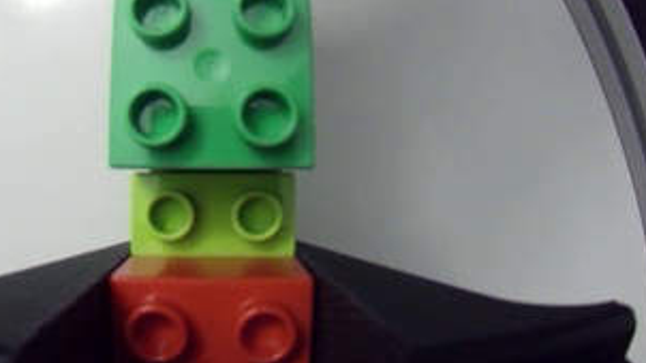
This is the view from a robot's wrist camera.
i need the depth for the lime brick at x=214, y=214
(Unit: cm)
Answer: 9.1 cm
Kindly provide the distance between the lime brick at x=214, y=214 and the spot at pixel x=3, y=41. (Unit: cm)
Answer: 15.8 cm
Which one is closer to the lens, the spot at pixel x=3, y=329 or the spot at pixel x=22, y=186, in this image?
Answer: the spot at pixel x=3, y=329
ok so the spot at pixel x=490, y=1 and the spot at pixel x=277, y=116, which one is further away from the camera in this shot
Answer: the spot at pixel x=490, y=1
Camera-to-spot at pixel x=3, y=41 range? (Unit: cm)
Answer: 17.2 cm
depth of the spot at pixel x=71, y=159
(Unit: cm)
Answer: 17.9 cm
